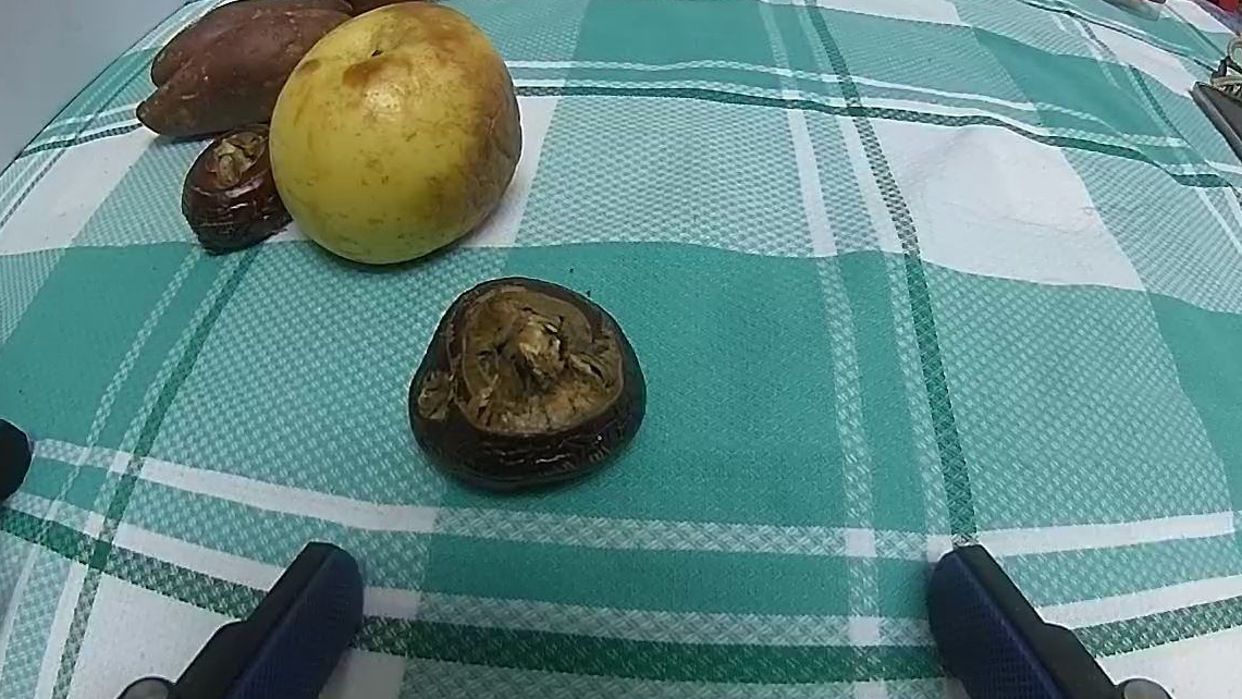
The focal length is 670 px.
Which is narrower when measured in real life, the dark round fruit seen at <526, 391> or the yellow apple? dark round fruit
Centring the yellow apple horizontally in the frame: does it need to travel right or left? right
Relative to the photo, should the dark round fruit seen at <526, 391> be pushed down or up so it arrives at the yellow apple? up
